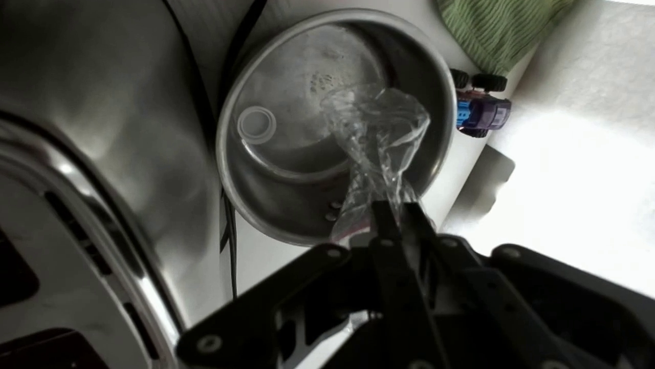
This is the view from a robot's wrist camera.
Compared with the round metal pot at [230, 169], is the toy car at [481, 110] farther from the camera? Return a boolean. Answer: true
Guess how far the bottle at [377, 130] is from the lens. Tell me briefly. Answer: Close to 17.8 centimetres.
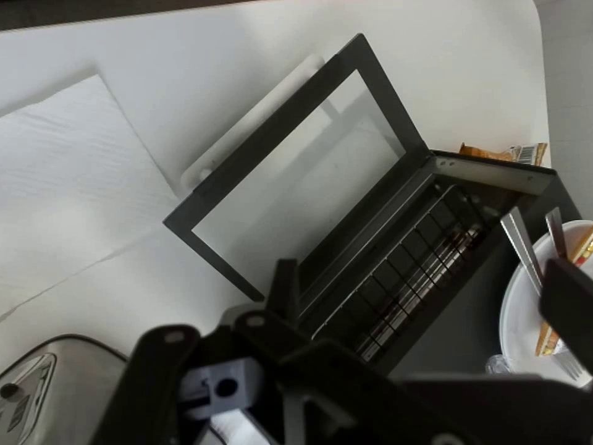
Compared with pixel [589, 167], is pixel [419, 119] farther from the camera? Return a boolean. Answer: false
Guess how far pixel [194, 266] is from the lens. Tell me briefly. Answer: Close to 51.0 centimetres.
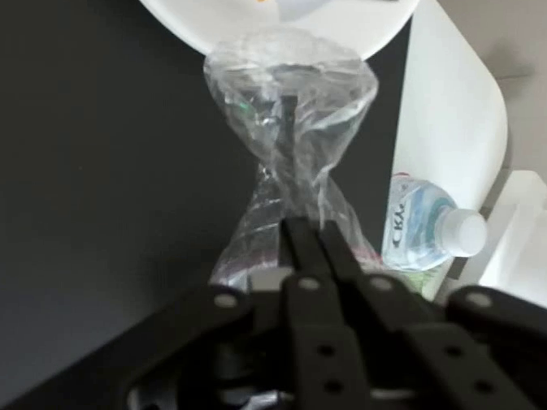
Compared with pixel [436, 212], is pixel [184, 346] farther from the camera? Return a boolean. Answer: false
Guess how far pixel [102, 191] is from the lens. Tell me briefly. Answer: Close to 23.2 centimetres.
